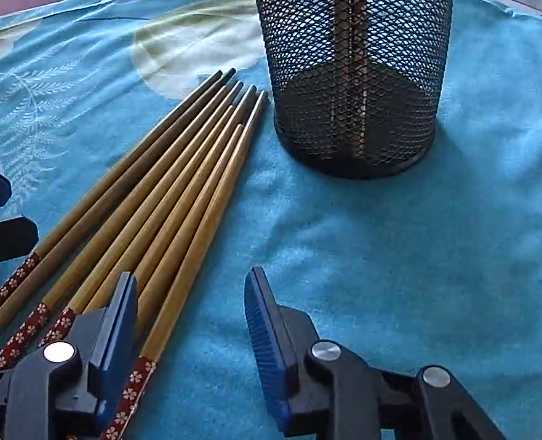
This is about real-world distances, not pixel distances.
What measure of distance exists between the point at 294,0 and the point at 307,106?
47 millimetres

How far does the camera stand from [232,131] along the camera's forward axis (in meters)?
0.183

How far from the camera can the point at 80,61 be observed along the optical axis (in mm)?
252

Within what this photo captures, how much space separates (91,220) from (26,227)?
0.034 m

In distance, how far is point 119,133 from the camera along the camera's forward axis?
0.198 meters

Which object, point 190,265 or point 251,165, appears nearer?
point 190,265

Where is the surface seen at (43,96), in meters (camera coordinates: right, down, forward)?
(-0.167, -0.092, 0.233)

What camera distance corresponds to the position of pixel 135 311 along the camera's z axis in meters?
0.107

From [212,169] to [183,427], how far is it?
11.1 cm

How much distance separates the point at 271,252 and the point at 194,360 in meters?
0.050

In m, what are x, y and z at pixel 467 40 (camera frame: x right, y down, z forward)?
(0.140, -0.114, 0.210)

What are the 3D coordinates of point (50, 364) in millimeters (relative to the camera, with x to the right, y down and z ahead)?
(-45, 33, 67)

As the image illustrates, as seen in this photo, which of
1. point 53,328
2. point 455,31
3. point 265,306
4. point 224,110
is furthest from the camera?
point 455,31

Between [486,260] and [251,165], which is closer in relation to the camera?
[486,260]

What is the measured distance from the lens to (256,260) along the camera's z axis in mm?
147

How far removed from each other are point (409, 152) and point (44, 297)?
0.170 metres

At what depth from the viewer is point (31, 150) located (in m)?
0.201

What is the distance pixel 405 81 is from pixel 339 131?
0.113ft

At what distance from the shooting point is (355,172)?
161 mm

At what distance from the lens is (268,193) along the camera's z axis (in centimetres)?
16.4

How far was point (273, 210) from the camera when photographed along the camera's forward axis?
0.520 feet

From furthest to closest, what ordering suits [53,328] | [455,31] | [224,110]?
[455,31] → [224,110] → [53,328]

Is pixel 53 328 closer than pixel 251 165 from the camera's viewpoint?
Yes
